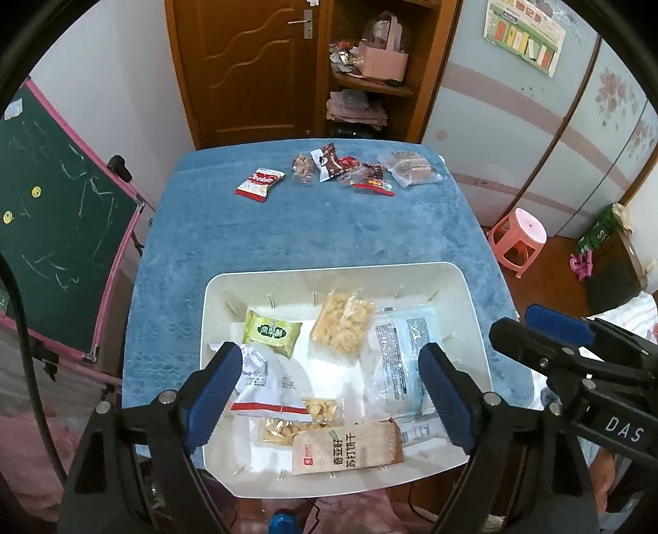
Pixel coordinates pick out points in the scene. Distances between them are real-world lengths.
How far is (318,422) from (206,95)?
1.720m

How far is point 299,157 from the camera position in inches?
18.26

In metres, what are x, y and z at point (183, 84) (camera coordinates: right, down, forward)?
(-0.870, -1.177, 0.993)

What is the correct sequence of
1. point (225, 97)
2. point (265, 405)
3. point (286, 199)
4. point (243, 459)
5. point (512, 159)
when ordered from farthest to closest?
point (225, 97)
point (512, 159)
point (286, 199)
point (243, 459)
point (265, 405)

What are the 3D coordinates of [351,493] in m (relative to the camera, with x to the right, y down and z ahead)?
(0.022, 0.198, 0.170)

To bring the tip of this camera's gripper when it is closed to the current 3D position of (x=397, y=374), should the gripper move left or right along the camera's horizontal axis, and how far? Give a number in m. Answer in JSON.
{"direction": "right", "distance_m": 0.084}

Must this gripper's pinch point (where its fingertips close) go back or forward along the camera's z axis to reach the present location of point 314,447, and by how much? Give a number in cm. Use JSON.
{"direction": "forward", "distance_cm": 9.5}

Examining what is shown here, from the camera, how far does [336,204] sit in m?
0.443

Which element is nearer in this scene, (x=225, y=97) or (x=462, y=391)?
(x=462, y=391)

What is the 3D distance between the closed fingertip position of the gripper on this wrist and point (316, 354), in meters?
0.197

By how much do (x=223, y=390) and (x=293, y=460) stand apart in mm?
198

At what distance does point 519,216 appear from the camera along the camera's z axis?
1.024 meters

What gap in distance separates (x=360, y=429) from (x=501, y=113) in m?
1.184

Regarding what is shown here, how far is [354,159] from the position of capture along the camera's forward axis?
464 millimetres

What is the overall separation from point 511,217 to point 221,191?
53.14 inches

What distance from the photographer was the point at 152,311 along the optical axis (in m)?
0.324

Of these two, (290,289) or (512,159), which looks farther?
(512,159)

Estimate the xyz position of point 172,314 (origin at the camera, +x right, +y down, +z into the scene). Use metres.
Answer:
(-0.231, 0.054, 0.326)

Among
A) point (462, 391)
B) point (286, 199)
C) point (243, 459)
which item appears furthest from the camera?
point (286, 199)

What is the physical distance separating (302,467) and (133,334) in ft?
1.024

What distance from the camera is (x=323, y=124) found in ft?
4.527

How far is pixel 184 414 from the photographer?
0.216 feet

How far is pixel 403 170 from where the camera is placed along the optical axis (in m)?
0.461

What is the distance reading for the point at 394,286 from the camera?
332mm

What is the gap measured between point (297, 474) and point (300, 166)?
1.625 feet

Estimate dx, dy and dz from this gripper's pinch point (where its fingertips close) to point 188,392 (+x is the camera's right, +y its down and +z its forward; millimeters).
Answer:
(-50, 6, -56)

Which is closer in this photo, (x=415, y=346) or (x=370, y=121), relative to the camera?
(x=415, y=346)
